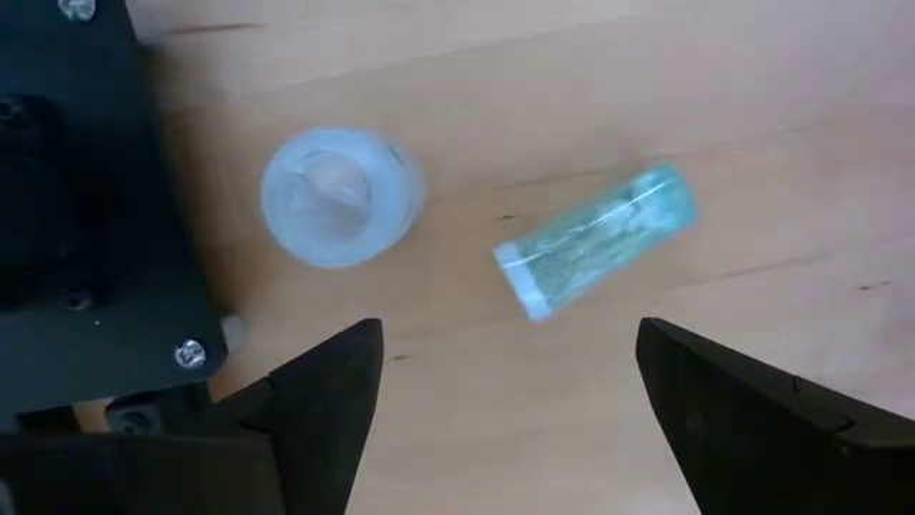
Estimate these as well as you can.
the green-tinted medicine bottle at (594, 239) forward separation from the fingertips along the gripper's pointing direction: 4.4 centimeters
the upright whitish bottle at (340, 199) separation from fingertips: 5.0 centimeters
fingertip-to-green-tinted medicine bottle at (594, 239) lateral offset: 3.2 centimeters right
Up or down in image to aim the jaws at the green-tinted medicine bottle at (594, 239): up
